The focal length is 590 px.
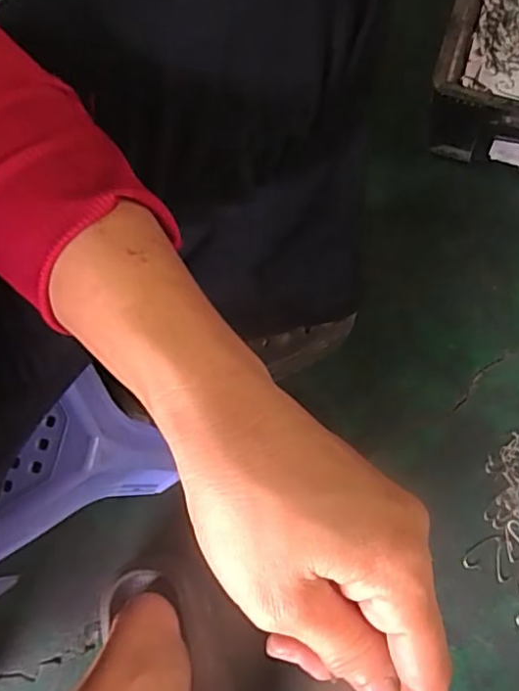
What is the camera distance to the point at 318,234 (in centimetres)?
41.2

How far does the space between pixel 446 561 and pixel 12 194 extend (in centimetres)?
49.8

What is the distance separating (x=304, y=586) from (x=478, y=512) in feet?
1.479

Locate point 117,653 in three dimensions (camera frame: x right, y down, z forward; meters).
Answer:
(-0.102, 0.237, 0.479)

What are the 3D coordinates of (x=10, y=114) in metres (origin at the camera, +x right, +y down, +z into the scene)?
(-0.086, -0.083, 0.238)

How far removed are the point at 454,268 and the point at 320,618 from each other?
0.507m

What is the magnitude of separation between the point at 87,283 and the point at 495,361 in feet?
1.587

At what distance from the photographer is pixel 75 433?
485 mm

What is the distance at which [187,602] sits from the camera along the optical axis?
1.799ft

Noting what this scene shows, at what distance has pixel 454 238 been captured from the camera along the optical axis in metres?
0.617

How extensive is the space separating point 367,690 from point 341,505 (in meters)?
0.063

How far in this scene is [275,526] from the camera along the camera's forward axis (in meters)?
0.170

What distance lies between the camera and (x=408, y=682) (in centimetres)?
17.4

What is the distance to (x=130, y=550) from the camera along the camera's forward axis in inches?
24.02

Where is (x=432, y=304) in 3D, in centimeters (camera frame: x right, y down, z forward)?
(18.6, -4.3, 60.8)

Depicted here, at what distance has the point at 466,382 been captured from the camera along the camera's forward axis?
588 mm

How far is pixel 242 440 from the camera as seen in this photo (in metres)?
0.177
